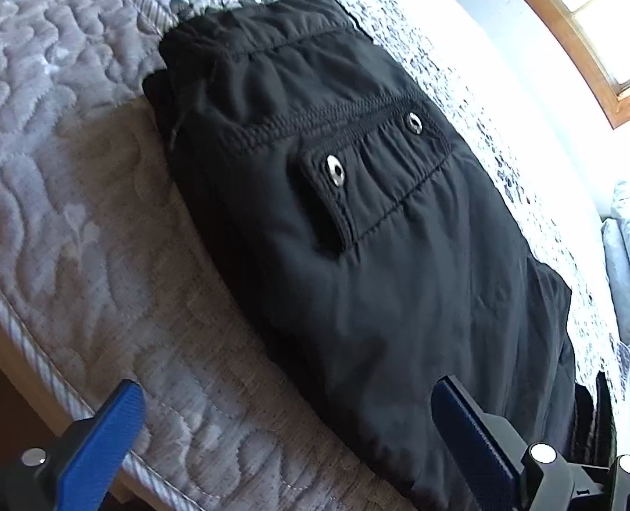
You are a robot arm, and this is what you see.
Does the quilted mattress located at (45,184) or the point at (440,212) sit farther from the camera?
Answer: point at (440,212)
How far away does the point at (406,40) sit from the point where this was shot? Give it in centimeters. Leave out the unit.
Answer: 47.2
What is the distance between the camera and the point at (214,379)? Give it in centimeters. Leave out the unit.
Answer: 12.6
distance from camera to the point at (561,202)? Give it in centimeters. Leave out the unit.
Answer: 82.5
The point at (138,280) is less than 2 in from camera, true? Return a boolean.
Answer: False
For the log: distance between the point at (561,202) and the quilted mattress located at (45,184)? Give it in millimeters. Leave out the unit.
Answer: 1083
